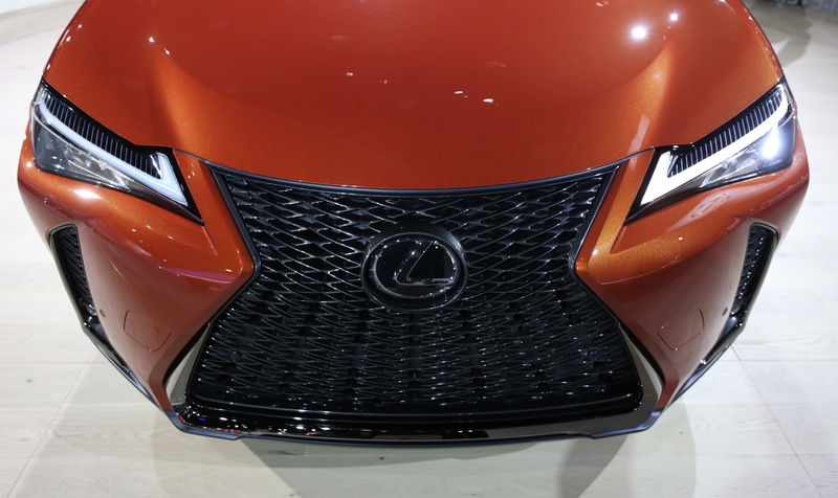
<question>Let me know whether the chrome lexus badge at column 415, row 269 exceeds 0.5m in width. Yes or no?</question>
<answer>No.</answer>
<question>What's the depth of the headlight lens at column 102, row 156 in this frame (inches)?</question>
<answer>87</answer>
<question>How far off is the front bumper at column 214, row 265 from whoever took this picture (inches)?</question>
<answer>82</answer>
